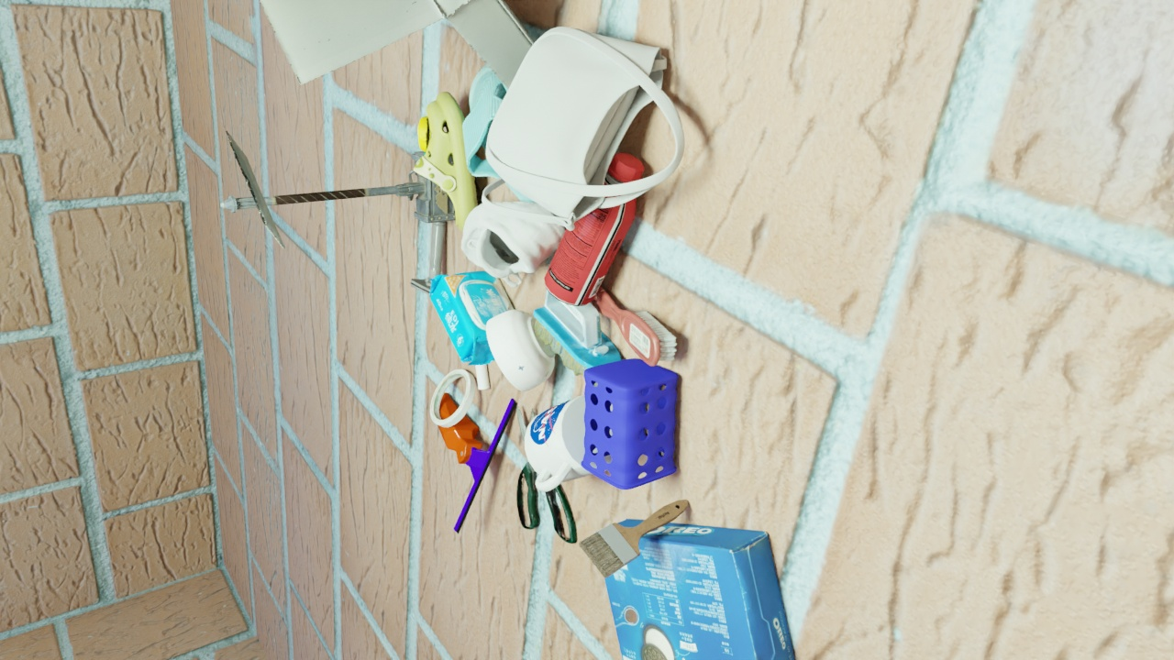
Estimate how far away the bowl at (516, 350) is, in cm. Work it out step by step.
Edges: (499, 313), (537, 386)
True span ≈ 10.4 cm
Span in pixels = sqrt((537 - 499)^2 + (386 - 313)^2) = 82 px
Focal length ≈ 840 px
Distance = focal length * true span / span in pixels = 840 * 10.4 / 82 = 106.5 cm
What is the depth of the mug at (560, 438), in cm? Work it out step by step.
Edges: (584, 394), (539, 492)
True span ≈ 12.7 cm
Span in pixels = sqrt((584 - 539)^2 + (492 - 394)^2) = 108 px
Distance = focal length * true span / span in pixels = 840 * 12.7 / 108 = 98.8 cm
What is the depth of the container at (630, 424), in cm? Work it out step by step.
Edges: (630, 359), (630, 489)
True span ≈ 14.2 cm
Span in pixels = 489 - 359 = 130 px
Distance = focal length * true span / span in pixels = 840 * 14.2 / 130 = 91.8 cm
